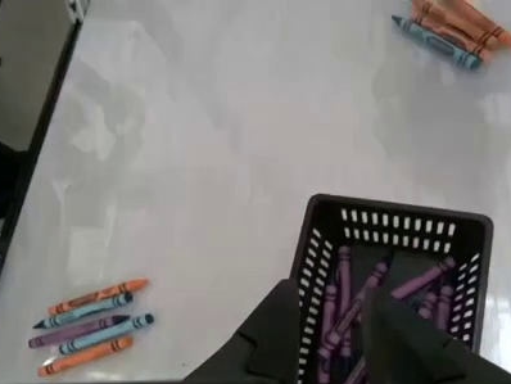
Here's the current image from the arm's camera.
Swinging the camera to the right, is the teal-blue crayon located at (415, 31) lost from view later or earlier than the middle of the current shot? later
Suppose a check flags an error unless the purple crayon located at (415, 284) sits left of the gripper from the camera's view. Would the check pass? no
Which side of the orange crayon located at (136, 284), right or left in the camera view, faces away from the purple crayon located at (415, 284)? left
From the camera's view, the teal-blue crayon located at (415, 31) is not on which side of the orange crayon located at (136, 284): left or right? left
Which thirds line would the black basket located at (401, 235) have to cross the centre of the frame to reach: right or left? left
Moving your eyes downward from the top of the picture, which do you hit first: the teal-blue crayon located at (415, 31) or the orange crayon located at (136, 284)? the teal-blue crayon
